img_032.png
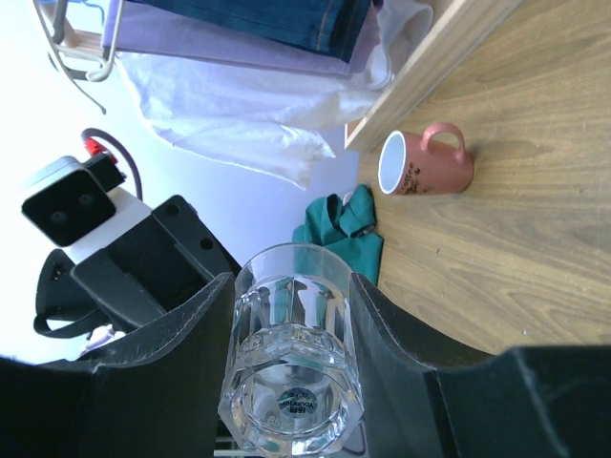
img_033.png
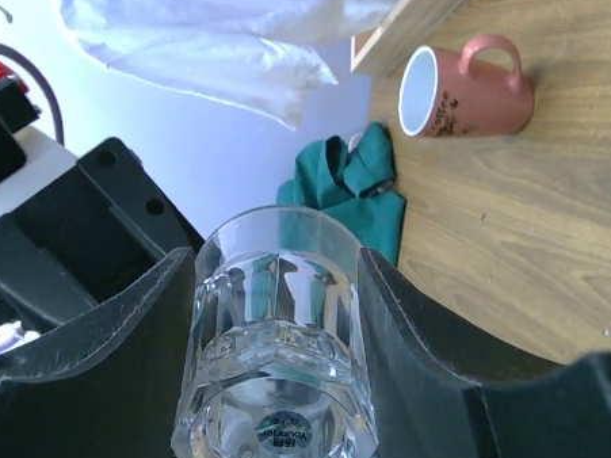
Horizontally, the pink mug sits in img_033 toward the right.
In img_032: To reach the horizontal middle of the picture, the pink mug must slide left.
